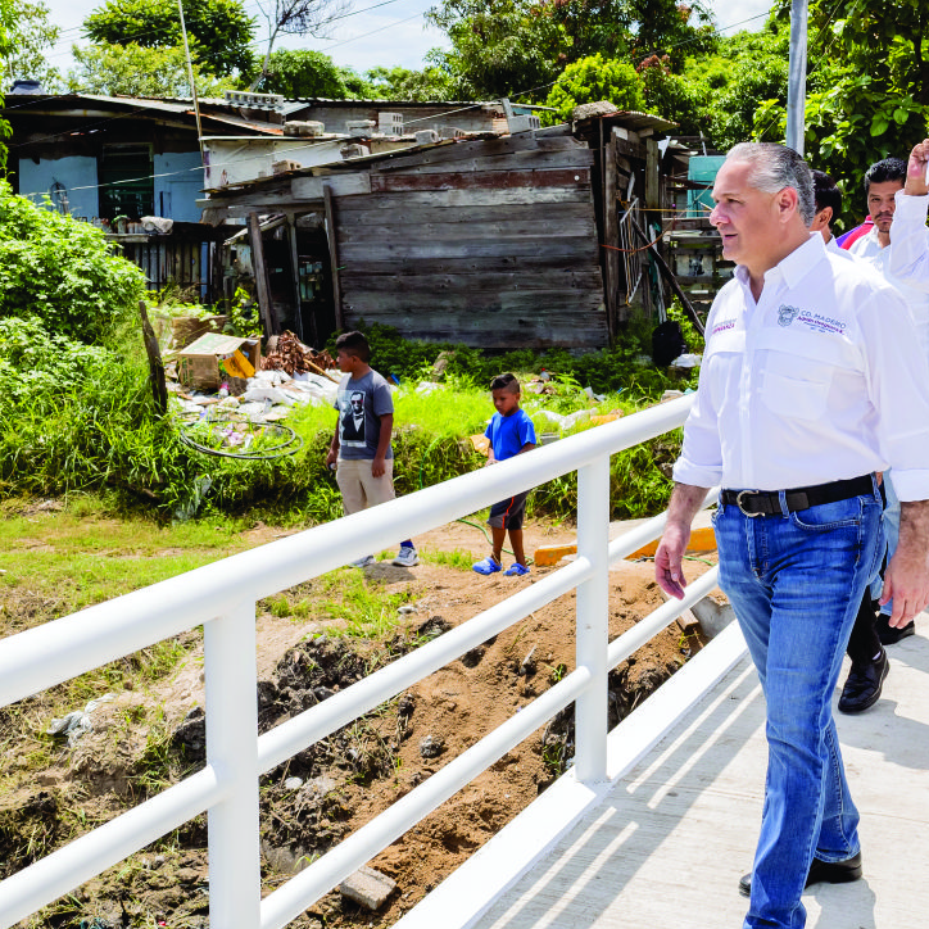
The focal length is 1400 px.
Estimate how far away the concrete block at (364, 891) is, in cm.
693.0
